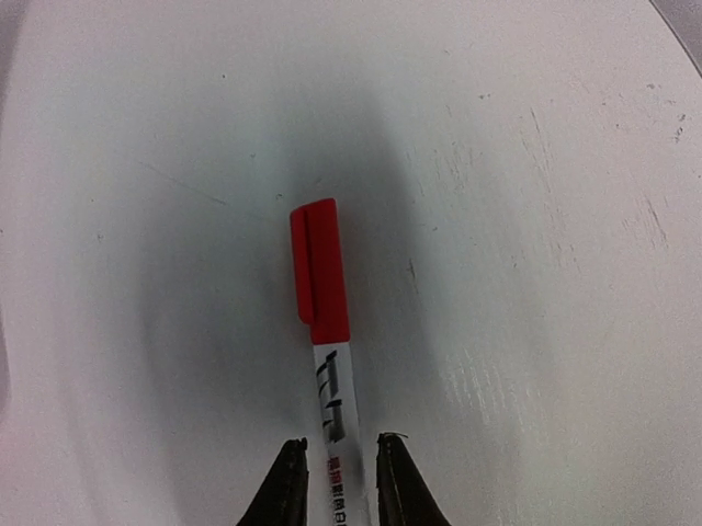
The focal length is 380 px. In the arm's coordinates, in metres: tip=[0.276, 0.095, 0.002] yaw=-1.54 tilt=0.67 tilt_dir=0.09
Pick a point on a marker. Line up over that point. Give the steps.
Marker: at (320, 287)
Going straight down, the gripper lands at: (343, 447)
Offset right in the picture ≈ -0.006 m
Offset up in the picture ≈ 0.047 m
Picture right, in the arm's axes = (cos(yaw), sin(yaw)) = (cos(-1.54), sin(-1.54)) = (0.031, -1.000)
Picture up, in the arm's axes = (-sin(yaw), cos(yaw)) = (1.000, 0.031)
Move = offset right · picture right + offset up · picture up = -0.006 · (0.031, -1.000) + 0.047 · (1.000, 0.031) = (0.047, 0.007) m
Target = tip + move = (0.276, 0.095) + (0.047, 0.007) = (0.323, 0.102) m
Distance to move = √(0.047² + 0.007²) = 0.048 m
Lined up to begin with (within 0.02 m)? 0.048 ≥ 0.02, so no
